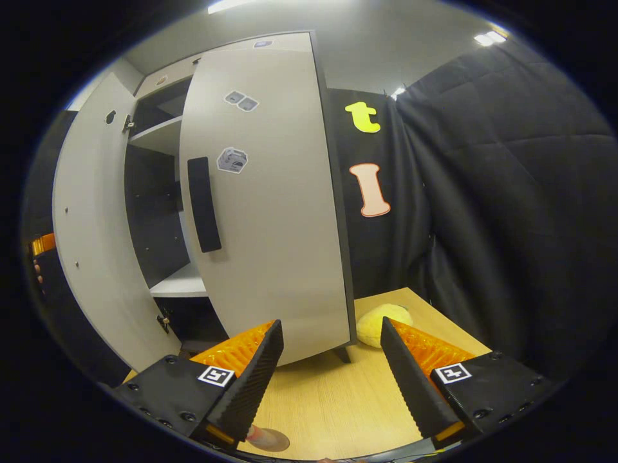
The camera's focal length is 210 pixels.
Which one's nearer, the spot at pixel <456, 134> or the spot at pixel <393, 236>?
The spot at pixel <456, 134>
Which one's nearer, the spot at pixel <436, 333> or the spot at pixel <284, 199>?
The spot at pixel <284, 199>
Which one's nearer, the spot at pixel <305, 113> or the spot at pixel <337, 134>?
The spot at pixel <305, 113>
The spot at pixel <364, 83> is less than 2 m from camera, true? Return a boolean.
True
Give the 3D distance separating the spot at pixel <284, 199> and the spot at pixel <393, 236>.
~0.845 m
